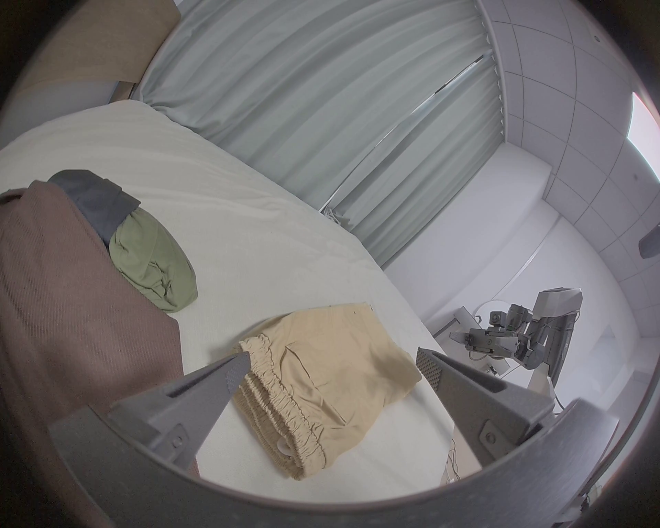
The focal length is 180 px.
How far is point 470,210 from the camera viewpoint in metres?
1.815

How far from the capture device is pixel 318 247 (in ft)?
2.304

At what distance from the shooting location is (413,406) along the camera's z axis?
339mm

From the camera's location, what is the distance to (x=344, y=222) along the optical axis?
1.593 metres

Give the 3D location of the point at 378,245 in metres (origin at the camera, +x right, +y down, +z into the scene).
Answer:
(0.553, -0.213, 1.970)

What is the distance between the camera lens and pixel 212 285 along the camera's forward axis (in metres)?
0.231

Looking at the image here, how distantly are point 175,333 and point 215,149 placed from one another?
938mm

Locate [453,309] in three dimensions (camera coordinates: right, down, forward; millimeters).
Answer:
(1727, 629, 2136)

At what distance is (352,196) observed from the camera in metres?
1.439

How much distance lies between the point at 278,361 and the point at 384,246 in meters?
1.952

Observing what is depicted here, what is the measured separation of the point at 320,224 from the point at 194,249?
0.842 meters

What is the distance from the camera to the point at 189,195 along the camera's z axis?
1.032 feet

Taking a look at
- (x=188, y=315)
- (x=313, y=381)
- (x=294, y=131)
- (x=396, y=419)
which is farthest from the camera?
(x=294, y=131)

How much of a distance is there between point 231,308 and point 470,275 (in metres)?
2.332

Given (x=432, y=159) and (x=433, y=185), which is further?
(x=433, y=185)

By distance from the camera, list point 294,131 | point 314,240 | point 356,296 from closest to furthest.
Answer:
1. point 356,296
2. point 314,240
3. point 294,131

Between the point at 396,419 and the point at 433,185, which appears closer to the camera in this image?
the point at 396,419

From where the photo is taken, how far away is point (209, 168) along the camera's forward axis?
490mm

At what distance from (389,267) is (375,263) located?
37.90 inches

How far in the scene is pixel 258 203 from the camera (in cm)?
57.7

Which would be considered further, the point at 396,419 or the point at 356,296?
the point at 356,296

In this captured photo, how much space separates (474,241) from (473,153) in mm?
1052

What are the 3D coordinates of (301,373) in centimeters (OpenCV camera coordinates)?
(-3.6, 13.6, 19.8)
